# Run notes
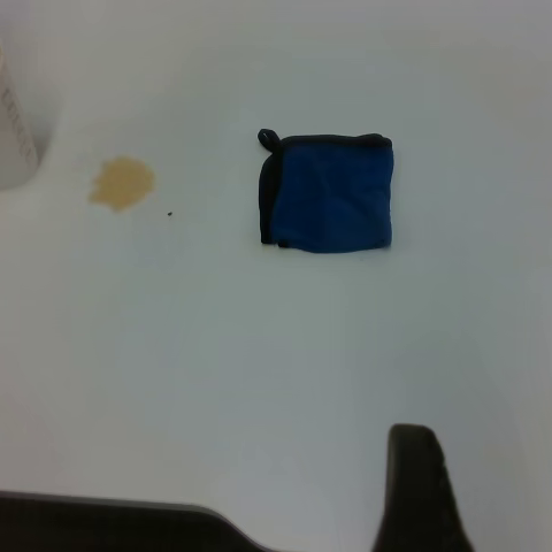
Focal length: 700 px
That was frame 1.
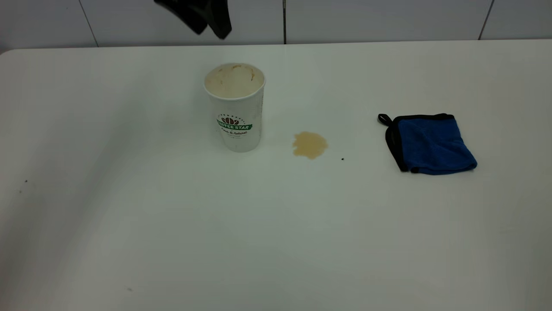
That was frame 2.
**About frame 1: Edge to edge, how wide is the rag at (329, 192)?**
11.0 centimeters

